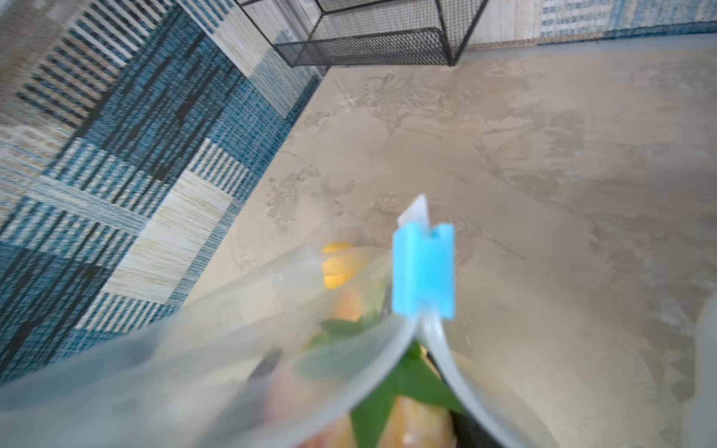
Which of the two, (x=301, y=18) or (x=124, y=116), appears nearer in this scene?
(x=124, y=116)

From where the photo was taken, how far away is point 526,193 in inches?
10.13

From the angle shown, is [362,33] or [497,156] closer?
[497,156]

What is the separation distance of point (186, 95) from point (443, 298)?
0.555 meters

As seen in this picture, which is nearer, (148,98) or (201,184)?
(148,98)

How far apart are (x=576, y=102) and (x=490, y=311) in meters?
0.228

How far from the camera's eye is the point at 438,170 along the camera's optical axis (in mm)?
320

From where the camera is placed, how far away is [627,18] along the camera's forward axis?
0.276m

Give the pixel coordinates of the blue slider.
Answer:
(422, 271)

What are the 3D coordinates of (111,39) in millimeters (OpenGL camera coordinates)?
(-359, 252, -373)

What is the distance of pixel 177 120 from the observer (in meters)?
0.456

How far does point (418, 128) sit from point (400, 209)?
12.3 cm

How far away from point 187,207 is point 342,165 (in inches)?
13.23

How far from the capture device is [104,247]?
17.26 inches

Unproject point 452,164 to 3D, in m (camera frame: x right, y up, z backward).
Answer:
(0.121, 0.065, -0.314)

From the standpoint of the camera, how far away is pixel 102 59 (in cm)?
37.2

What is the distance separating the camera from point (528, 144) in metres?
0.276

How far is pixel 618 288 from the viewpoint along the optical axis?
0.197 m
